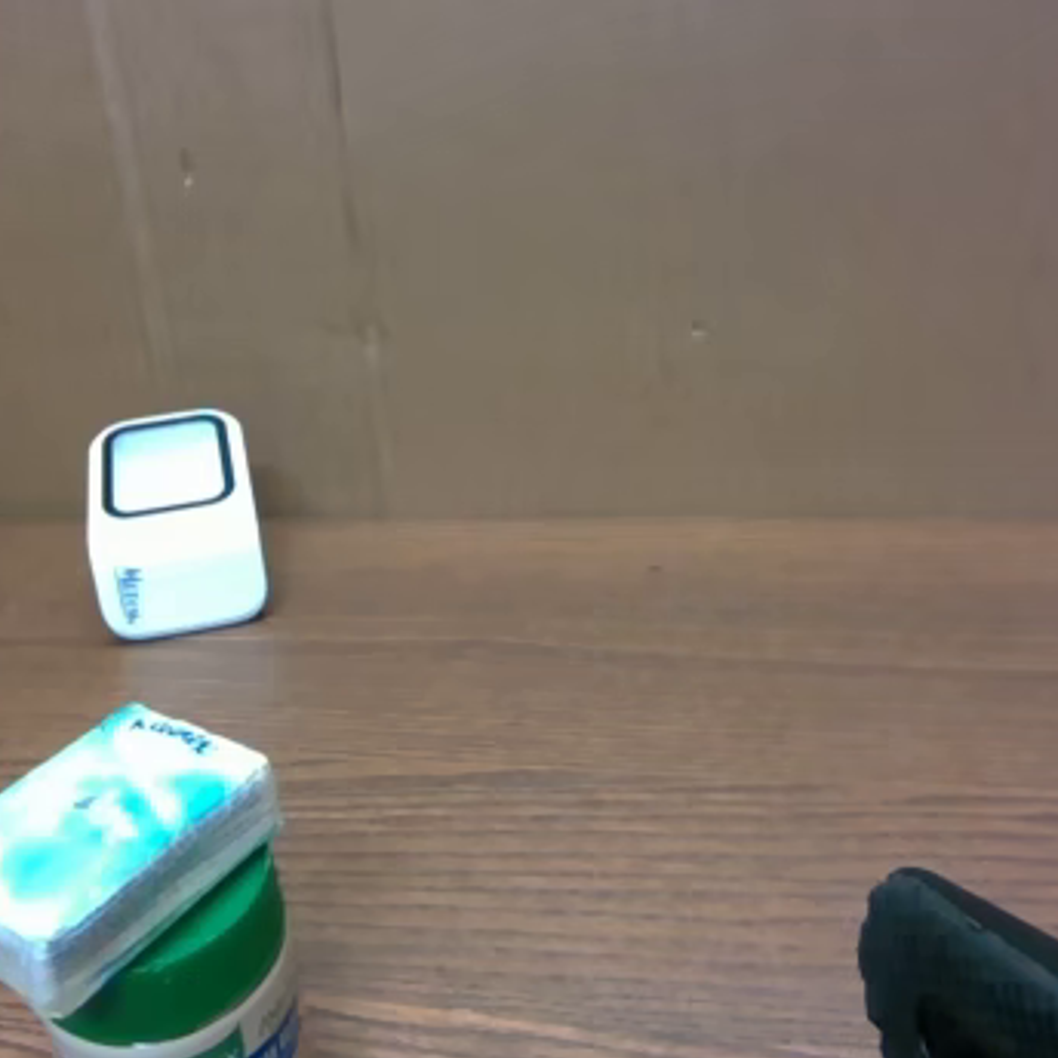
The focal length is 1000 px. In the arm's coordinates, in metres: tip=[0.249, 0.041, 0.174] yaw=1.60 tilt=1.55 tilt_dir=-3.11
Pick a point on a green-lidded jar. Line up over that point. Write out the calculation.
Green-lidded jar: pixel (182, 1041)
Spot straight below the gripper: below the picture
Error right in the picture ≈ -0.060 m
Error up in the picture ≈ 0.090 m
Picture right, in the arm's axes = (cos(yaw), sin(yaw)) = (cos(1.60), sin(1.60)) = (-0.029, 1.000)
Picture up, in the arm's axes = (-sin(yaw), cos(yaw)) = (-1.000, -0.029)
Move = error right × picture right + error up × picture up = -0.060 × (-0.029, 1.000) + 0.090 × (-1.000, -0.029) = (-0.088, -0.063) m
Target = tip + move = (0.249, 0.041) + (-0.088, -0.063) = (0.161, -0.022) m
Distance to move = √((-0.088)² + (-0.063)²) = 0.108 m
Lined up already (within 0.02 m)? 0.108 ≥ 0.02, so no
